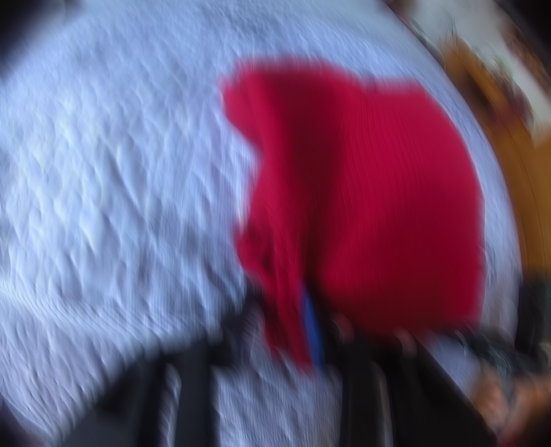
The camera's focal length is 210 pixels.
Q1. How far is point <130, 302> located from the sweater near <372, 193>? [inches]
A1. 6.3 inches.

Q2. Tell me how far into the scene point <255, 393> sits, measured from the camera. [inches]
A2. 4.1 inches.

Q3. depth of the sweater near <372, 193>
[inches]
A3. 4.7 inches.

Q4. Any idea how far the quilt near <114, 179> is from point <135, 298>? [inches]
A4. 3.3 inches.

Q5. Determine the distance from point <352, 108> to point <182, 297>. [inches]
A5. 6.8 inches.

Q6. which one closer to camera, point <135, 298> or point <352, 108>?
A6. Point <135, 298>.

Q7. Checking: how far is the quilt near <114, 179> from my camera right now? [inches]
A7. 4.5 inches.

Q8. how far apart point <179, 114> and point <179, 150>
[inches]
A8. 1.6 inches.

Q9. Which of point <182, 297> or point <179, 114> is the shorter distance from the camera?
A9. Point <182, 297>.

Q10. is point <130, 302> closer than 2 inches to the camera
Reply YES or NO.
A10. NO.

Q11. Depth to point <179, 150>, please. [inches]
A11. 5.3 inches.

